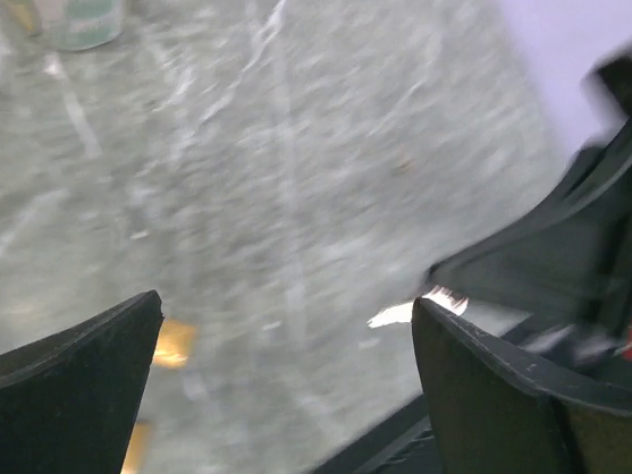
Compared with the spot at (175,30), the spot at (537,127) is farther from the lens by twenty-two centimetres.
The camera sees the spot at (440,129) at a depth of fifty-seven centimetres.
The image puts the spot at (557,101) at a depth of sixty-nine centimetres.
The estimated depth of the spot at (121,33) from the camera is forty-one centimetres.
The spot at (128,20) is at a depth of forty-two centimetres.
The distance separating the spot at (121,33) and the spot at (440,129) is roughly thirty-eight centimetres.
